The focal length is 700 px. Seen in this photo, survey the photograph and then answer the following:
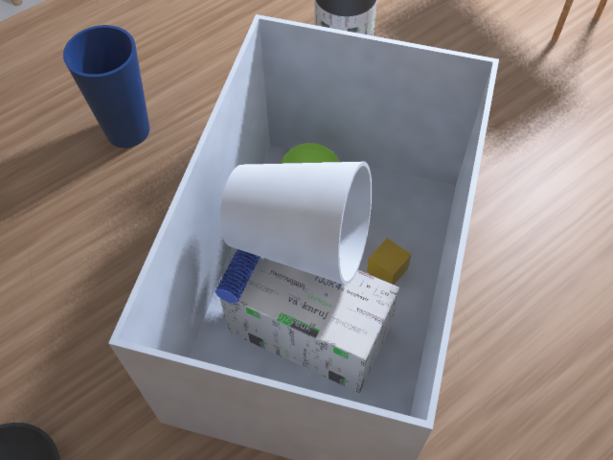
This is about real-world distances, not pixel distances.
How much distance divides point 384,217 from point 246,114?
0.551 feet

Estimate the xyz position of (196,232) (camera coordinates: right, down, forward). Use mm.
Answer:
(-85, 2, 538)

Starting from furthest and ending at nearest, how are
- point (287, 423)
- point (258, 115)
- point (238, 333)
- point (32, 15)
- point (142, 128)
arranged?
point (32, 15) → point (142, 128) → point (258, 115) → point (238, 333) → point (287, 423)

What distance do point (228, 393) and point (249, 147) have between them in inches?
10.29

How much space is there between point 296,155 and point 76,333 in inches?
9.80

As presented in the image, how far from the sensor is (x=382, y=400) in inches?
22.69

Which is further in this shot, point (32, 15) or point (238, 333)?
point (32, 15)

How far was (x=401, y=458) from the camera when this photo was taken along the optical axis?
46.6cm

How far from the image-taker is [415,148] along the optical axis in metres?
0.658

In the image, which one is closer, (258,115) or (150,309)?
(150,309)

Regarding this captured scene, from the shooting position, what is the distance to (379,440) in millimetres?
444

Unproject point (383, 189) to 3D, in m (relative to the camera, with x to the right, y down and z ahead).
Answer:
(0.076, -0.040, 0.686)

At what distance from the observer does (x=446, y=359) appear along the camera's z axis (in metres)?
0.597

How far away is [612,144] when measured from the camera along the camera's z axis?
2.351 ft

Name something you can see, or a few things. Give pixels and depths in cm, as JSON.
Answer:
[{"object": "box", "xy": [315, 319], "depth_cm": 53.2}, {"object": "block", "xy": [388, 262], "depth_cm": 61.3}, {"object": "cup", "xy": [301, 215], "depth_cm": 46.9}]

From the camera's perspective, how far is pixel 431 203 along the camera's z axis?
67.7 cm

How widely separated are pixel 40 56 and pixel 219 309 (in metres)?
0.387

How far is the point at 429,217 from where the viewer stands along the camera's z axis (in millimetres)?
669
